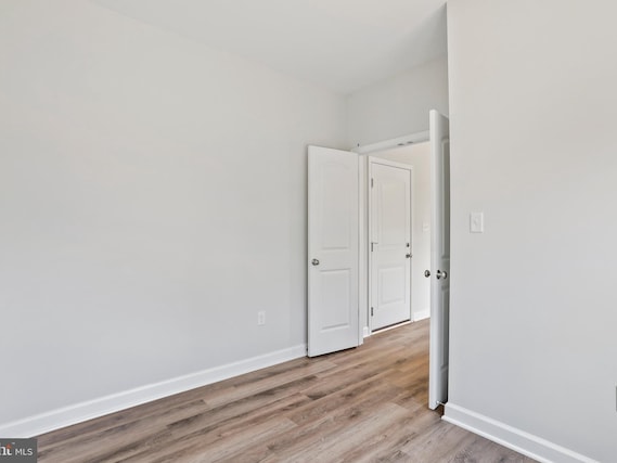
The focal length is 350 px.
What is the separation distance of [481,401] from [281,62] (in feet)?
9.74

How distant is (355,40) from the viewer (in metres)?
2.72

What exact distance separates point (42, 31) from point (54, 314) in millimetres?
1707

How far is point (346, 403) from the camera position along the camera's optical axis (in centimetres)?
244

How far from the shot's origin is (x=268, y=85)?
3.16 m

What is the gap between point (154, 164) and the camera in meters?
2.52

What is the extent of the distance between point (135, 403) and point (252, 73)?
2736mm

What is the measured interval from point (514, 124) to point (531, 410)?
5.14ft

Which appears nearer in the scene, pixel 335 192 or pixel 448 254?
pixel 448 254

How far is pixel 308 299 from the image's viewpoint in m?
3.40

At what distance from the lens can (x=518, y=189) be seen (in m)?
1.94

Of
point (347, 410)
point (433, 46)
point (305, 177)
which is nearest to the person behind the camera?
point (347, 410)

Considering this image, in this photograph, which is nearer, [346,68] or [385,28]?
[385,28]

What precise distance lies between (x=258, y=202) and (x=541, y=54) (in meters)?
2.19

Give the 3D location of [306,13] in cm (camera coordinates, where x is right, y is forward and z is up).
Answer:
(-1, 238, 148)

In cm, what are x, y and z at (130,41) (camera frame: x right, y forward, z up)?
(-123, 242, 131)

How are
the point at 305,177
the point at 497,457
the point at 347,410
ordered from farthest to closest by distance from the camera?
the point at 305,177
the point at 347,410
the point at 497,457

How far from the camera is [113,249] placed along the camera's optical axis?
7.72ft

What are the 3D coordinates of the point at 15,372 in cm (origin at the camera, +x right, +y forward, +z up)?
(-169, 203, -81)

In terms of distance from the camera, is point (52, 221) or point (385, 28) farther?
point (385, 28)

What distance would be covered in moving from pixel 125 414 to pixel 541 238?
2741 mm

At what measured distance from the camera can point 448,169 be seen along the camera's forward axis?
2.50 meters

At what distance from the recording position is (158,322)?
2.55 meters
